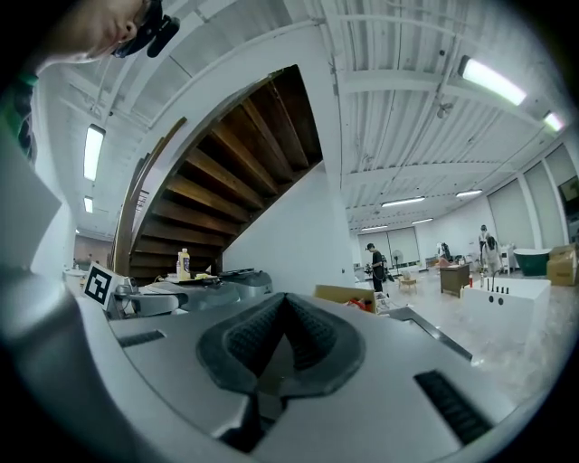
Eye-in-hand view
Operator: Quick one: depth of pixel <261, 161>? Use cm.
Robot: Around 139.0 centimeters.
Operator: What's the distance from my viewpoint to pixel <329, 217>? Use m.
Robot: Around 1.668 meters.
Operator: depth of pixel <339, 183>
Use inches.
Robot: Around 85.6 inches.
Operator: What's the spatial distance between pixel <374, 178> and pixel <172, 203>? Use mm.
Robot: Around 3083 millimeters.
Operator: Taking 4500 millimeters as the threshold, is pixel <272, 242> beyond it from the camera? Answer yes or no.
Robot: No.
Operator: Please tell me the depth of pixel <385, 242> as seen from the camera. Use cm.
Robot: Around 458.4 centimeters.
